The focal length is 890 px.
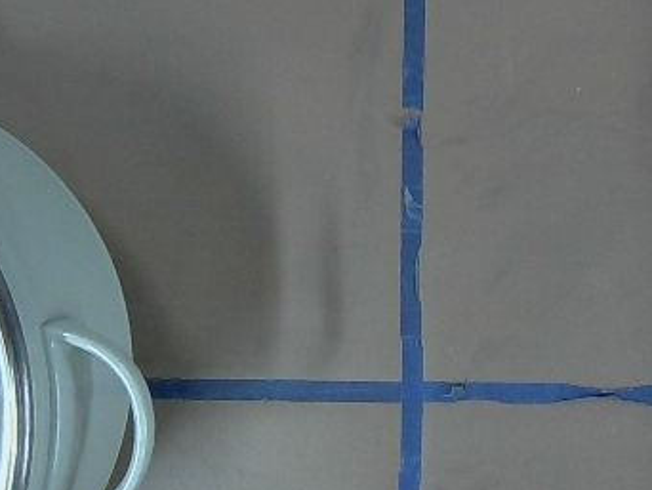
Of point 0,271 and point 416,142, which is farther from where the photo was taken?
point 416,142

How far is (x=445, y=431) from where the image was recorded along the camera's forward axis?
0.425 meters

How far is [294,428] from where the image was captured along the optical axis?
429 mm

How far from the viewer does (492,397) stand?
423 mm

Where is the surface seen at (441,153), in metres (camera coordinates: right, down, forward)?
(0.055, -0.044, 0.420)

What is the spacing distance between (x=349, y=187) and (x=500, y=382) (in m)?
0.117

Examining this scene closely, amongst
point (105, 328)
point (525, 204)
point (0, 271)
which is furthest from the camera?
point (525, 204)

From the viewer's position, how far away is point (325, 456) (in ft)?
1.406

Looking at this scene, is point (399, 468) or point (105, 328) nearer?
point (105, 328)

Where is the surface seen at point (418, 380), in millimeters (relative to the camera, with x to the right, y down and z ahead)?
(44, 65, 425)

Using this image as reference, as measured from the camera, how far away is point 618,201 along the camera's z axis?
16.38 inches

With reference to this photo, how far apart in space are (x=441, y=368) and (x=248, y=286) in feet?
0.328

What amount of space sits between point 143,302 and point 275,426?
8.7cm

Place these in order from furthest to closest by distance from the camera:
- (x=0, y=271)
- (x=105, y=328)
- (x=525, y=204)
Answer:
(x=525, y=204), (x=105, y=328), (x=0, y=271)

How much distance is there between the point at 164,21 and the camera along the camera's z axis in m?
0.425

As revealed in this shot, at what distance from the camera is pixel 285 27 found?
0.422 metres

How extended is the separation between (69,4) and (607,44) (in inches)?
10.16

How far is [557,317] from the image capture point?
1.377 ft

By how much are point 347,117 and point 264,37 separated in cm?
5.6

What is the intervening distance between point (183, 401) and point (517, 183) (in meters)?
0.190

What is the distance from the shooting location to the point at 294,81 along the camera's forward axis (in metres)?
0.423

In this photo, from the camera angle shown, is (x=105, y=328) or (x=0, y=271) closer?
(x=0, y=271)

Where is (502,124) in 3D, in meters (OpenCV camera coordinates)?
(0.084, -0.057, 0.418)
